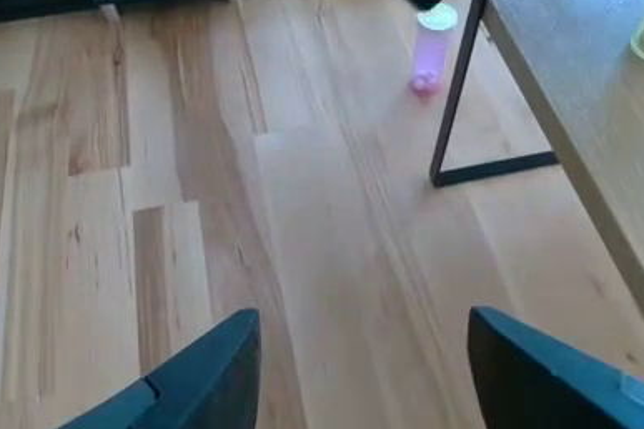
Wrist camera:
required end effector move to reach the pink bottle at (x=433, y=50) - right 2.6 inches, up 1.8 inches, forward 11.9 inches
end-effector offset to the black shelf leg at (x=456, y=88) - right 2.4 inches, up 1.1 inches, forward 8.1 inches
